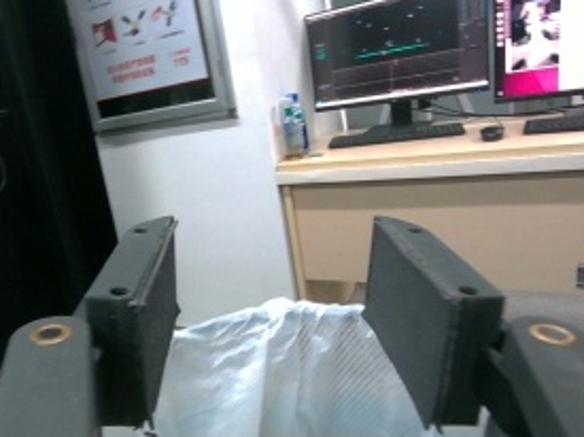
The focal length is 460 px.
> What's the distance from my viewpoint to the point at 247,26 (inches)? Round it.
roughly 56 inches
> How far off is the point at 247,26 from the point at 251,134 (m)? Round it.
roughly 0.33 metres
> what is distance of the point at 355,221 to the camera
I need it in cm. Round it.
roughly 149 centimetres
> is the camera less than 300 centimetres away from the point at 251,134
yes
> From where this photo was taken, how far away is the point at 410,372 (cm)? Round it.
roughly 9 centimetres
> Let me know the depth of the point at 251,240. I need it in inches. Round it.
roughly 65 inches
